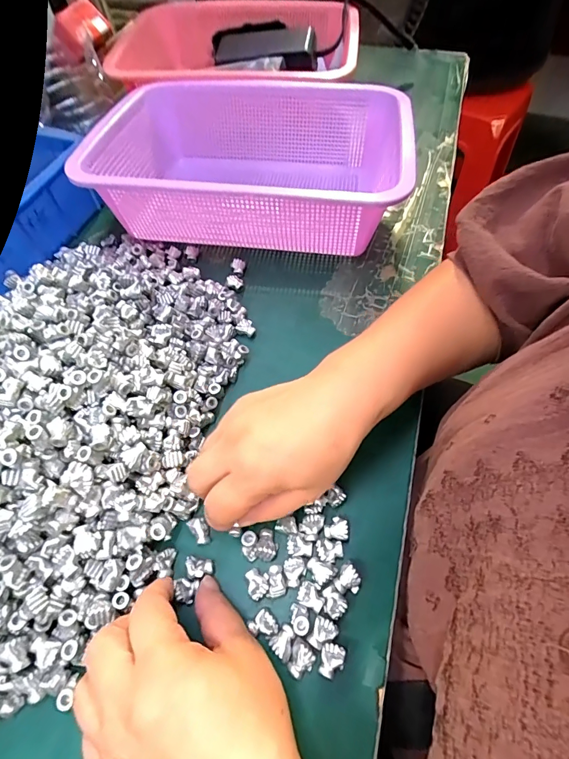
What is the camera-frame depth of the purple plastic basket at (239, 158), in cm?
40.2
